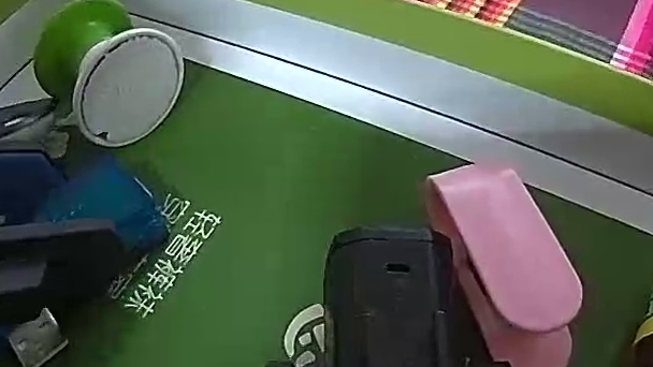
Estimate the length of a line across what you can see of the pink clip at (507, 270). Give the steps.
True size ≈ 2.1 cm
Opposite edges: (464, 291), (561, 246)
Size in the image = √((561 − 464)² + (291 − 246)²) = 107 px
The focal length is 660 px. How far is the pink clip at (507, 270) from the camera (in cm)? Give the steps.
Depth = focal length × true size ÷ size in the image = 660 × 2.1 ÷ 107 = 13.0 cm
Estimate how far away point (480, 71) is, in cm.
15.7
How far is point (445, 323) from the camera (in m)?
0.117
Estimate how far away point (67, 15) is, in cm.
16.1
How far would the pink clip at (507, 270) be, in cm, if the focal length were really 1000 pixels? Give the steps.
Depth = focal length × true size ÷ size in the image = 1000 × 2.1 ÷ 107 = 19.6 cm
